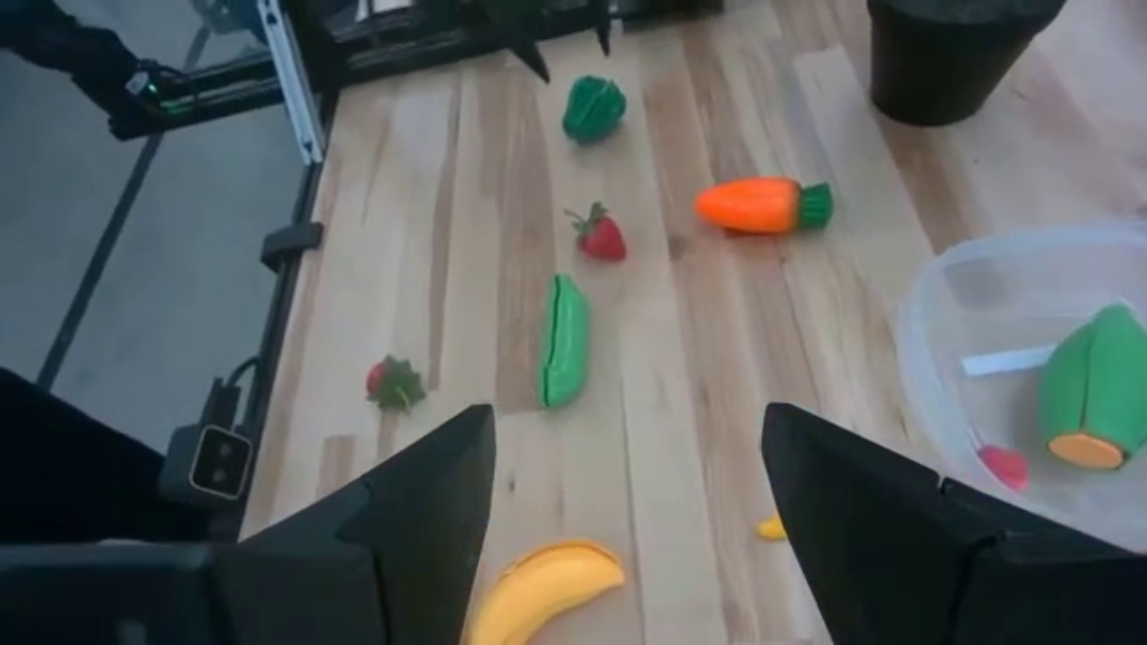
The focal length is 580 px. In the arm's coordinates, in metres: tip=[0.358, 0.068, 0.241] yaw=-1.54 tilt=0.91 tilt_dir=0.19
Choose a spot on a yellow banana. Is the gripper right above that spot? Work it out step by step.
Yellow banana: at (570, 570)
Spot straight below the gripper: (687, 586)
Gap right in the image ≈ -0.061 m
Gap up in the image ≈ 0.007 m
Image right, in the arm's axes = (cos(yaw), sin(yaw)) = (cos(-1.54), sin(-1.54)) = (0.031, -1.000)
Image up, in the arm's axes = (-sin(yaw), cos(yaw)) = (1.000, 0.031)
Move = gap right · image right + gap up · image up = -0.061 · (0.031, -1.000) + 0.007 · (1.000, 0.031) = (0.005, 0.061) m
Target = tip + move = (0.358, 0.068) + (0.005, 0.061) = (0.363, 0.129) m
Length of the move = √(0.005² + 0.061²) = 0.061 m
Lined up (within 0.02 m)? 0.061 ≥ 0.02, so no
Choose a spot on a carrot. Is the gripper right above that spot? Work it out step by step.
Carrot: at (758, 205)
Spot straight below the gripper: (687, 586)
Gap right in the image ≈ 0.073 m
Gap up in the image ≈ 0.238 m
Image right, in the arm's axes = (cos(yaw), sin(yaw)) = (cos(-1.54), sin(-1.54)) = (0.031, -1.000)
Image up, in the arm's axes = (-sin(yaw), cos(yaw)) = (1.000, 0.031)
Move = gap right · image right + gap up · image up = 0.073 · (0.031, -1.000) + 0.238 · (1.000, 0.031) = (0.240, -0.066) m
Target = tip + move = (0.358, 0.068) + (0.240, -0.066) = (0.598, 0.002) m
Length of the move = √(0.240² + (-0.066)²) = 0.249 m
Lined up (within 0.02 m)? 0.249 ≥ 0.02, so no
